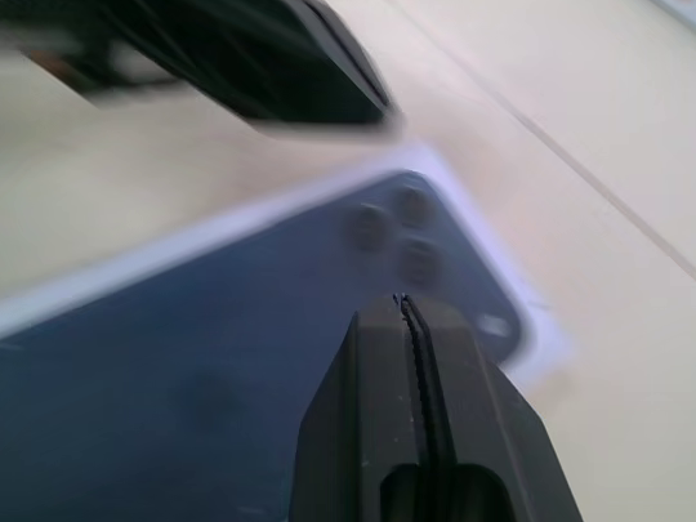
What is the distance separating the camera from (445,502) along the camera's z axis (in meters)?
0.06

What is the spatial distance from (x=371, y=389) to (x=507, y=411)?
0.060ft

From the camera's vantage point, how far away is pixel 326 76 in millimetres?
110

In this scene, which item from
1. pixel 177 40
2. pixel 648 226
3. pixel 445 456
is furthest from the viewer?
pixel 648 226

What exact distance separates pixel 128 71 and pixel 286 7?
50mm

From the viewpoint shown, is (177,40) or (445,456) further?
(177,40)

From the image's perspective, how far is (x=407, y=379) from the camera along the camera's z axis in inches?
2.71

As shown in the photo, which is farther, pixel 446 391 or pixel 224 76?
pixel 224 76

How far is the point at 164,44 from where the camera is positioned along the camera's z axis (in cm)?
11.4

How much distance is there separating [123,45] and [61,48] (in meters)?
0.02

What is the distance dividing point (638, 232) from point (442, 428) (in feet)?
0.78

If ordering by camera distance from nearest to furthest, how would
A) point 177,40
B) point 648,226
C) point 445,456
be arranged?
point 445,456, point 177,40, point 648,226

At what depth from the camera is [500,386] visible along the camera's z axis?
0.230 ft

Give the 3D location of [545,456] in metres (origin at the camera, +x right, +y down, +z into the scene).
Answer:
(0.025, 0.025, 0.062)

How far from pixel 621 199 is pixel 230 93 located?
0.755 ft

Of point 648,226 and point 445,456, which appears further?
point 648,226

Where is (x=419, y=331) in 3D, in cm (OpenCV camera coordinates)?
(1.1, 1.1, 7.7)

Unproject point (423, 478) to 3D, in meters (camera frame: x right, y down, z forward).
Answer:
(0.009, 0.026, 0.060)

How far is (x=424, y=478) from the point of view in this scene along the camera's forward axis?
0.06 metres

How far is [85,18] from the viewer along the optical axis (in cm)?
11.8

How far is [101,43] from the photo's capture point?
0.409 feet

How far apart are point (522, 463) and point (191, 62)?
0.339ft

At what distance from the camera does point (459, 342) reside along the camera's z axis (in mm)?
74
